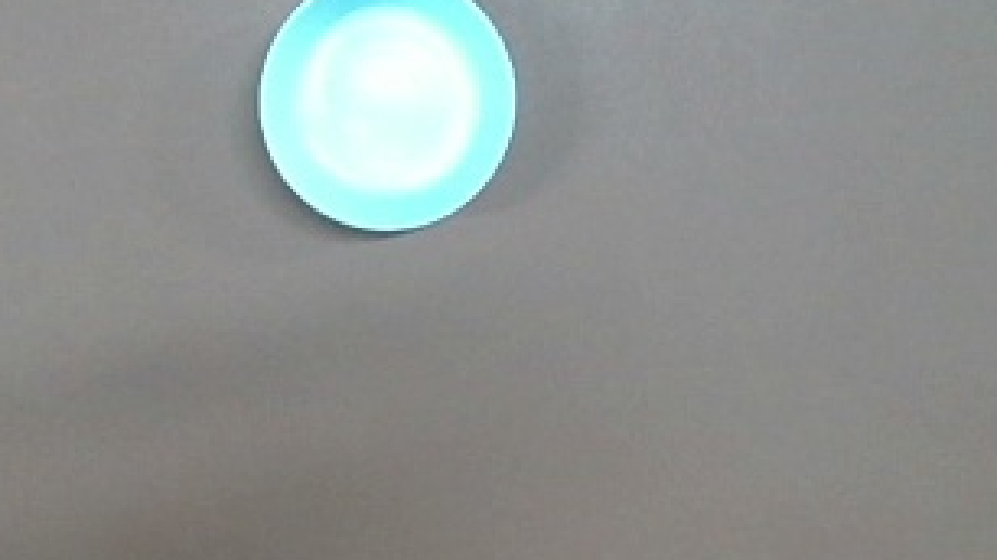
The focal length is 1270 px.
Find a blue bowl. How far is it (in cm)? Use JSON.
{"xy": [389, 79], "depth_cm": 62.0}
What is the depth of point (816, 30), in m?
0.612
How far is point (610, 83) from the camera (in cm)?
62.1
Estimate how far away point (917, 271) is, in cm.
63.5
